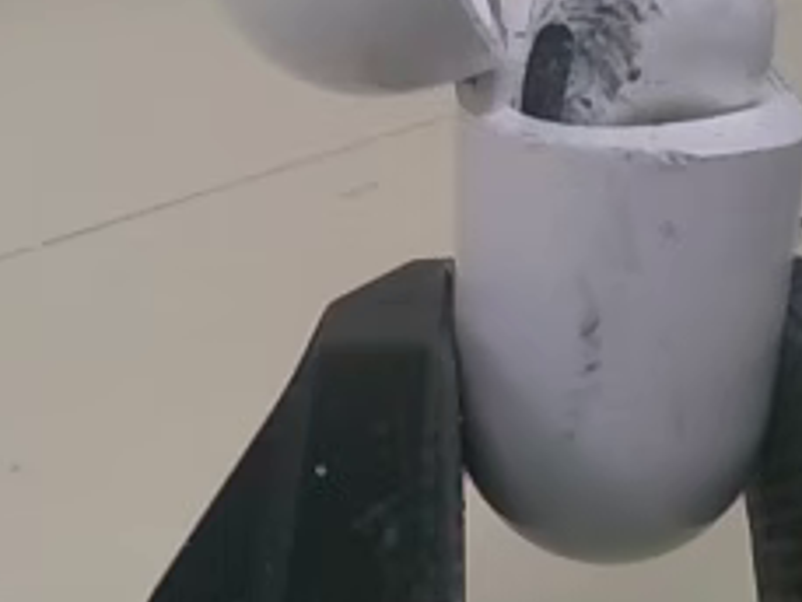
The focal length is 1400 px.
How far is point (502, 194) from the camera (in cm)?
7.8
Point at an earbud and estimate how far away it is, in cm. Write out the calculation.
Location: (656, 19)
Edges: (534, 10), (772, 10)
Span in pixels = 772 - 534 = 238 px
Physical span ~ 1.4 cm
Depth = focal length * physical span / span in pixels = 1400 * 1.4 / 238 = 8.2 cm
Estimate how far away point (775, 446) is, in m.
0.08
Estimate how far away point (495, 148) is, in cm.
7.7
